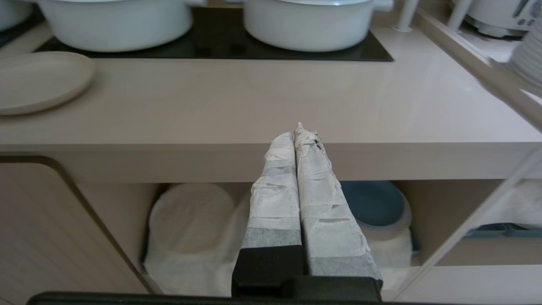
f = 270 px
I'm checking: the blue plate at pixel 372,204 further than 44 centimeters from the camera? Answer yes or no.

yes

Work out whether the spot at 461,53 or the spot at 27,95 is the more distant one. Answer in a sentence.

Of the spot at 461,53 and the spot at 27,95, the one farther from the camera is the spot at 461,53.

Estimate the camera's range to the spot at 216,270. Measure in cm. Answer in a sentence.

The spot at 216,270 lies at roughly 73.2 centimeters from the camera.

Could you check if the spot at 19,70 is closer to the camera than 28 centimeters? Answer yes or no.

no

how far away is the blue plate at pixel 372,204 from the spot at 190,115
Measure in cm. Answer in a sentence.

Between the spot at 190,115 and the blue plate at pixel 372,204, the distance is 60.9 centimeters.

From where the camera stands, is the spot at 410,191 or the spot at 190,115 closer? Answer in a sentence.

From the camera's viewpoint, the closer of the spot at 410,191 and the spot at 190,115 is the spot at 190,115.

Calculate the distance from the spot at 27,95 to the spot at 216,270. Measure in cm. Answer in a sentence.

Taking depth into account, the spot at 27,95 and the spot at 216,270 are 56.2 centimeters apart.

Work out how far the spot at 474,49 is from the camera's viewpoint. Measure in cm. Answer in a sentence.

The photo places the spot at 474,49 at a depth of 60.5 centimeters.

